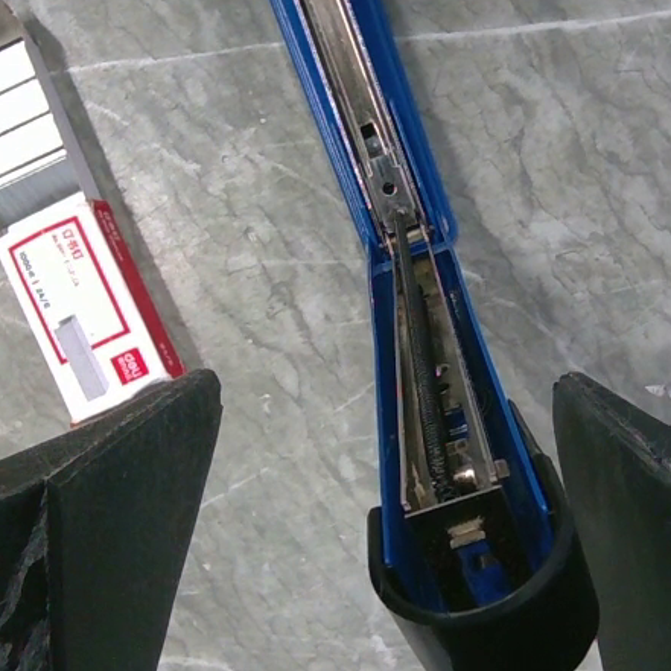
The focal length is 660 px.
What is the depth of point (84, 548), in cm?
8.9
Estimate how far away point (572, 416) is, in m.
0.131
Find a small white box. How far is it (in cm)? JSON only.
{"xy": [96, 324], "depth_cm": 21.8}
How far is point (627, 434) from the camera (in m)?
0.102
